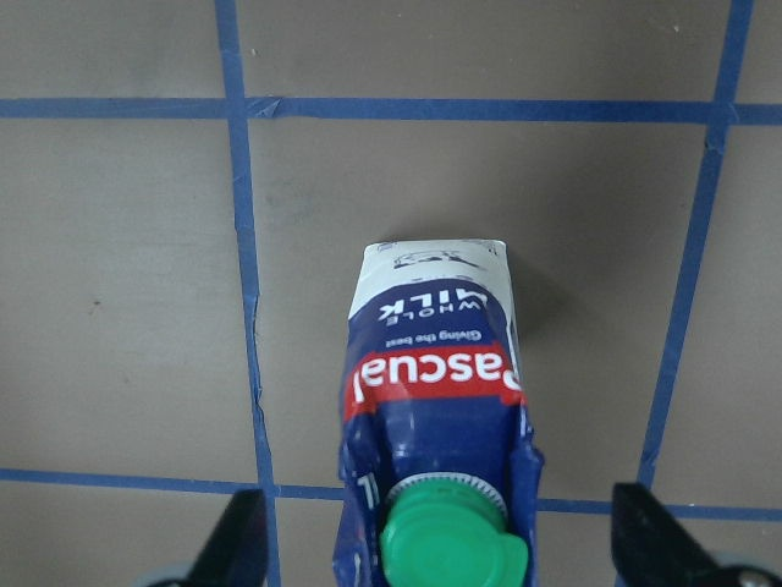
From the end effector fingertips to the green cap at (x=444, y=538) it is 2.7 cm.
